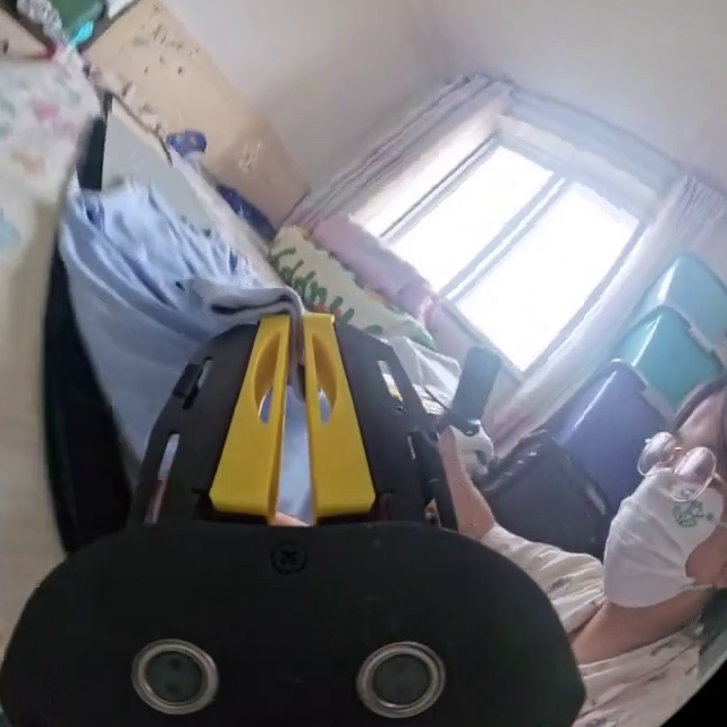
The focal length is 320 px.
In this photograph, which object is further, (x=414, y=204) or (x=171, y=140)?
(x=414, y=204)

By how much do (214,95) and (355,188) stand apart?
1.199 m

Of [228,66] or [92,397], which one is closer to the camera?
[92,397]

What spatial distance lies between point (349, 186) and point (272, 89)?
3.065ft

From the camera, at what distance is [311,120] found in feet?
6.524

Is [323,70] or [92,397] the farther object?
[323,70]

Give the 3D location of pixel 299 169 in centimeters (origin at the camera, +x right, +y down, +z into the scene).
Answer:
(-47.7, -157.9, 226.0)

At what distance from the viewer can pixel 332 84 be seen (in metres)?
1.836

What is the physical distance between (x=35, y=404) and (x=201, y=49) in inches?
91.18

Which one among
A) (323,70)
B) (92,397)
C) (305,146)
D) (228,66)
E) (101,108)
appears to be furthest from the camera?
(305,146)

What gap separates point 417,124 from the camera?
2.031 metres

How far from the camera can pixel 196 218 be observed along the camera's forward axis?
0.784 meters

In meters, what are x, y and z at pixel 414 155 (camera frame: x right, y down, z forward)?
(0.425, -1.446, 1.976)

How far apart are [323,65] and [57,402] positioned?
2.687 m

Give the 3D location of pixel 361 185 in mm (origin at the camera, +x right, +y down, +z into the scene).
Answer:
(22, -1269, 2079)

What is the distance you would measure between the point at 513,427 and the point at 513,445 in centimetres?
8.2

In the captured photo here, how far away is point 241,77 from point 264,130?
1.450ft

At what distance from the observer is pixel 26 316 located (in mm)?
147

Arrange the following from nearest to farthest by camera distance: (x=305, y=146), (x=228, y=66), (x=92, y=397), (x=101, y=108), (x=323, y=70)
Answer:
(x=92, y=397) < (x=101, y=108) < (x=228, y=66) < (x=323, y=70) < (x=305, y=146)

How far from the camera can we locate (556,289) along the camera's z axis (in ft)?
6.010

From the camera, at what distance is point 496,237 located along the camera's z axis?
6.662 ft

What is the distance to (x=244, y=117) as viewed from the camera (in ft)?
5.456

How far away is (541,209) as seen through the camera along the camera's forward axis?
1943mm
